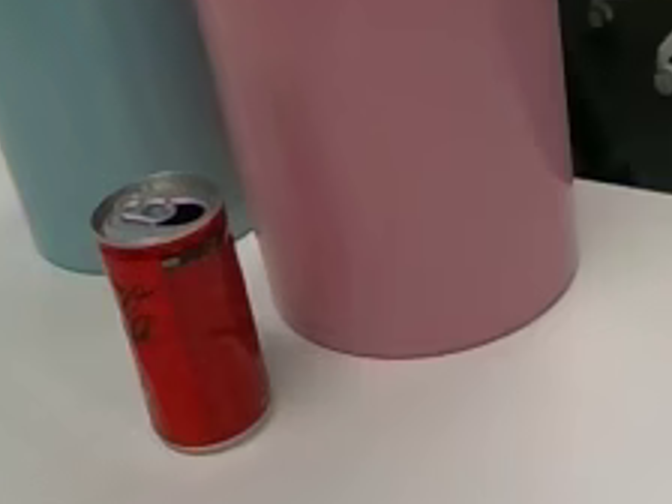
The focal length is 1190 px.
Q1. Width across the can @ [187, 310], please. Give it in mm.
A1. Somewhere near 49 mm.

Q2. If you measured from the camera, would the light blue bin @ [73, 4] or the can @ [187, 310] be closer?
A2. The nearer one is the can.

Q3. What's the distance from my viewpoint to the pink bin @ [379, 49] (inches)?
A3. The pink bin @ [379, 49] sits about 18 in away.

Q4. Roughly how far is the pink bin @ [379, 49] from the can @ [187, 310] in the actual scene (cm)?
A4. That's roughly 12 cm.

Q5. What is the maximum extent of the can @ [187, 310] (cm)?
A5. I'd say 11 cm.

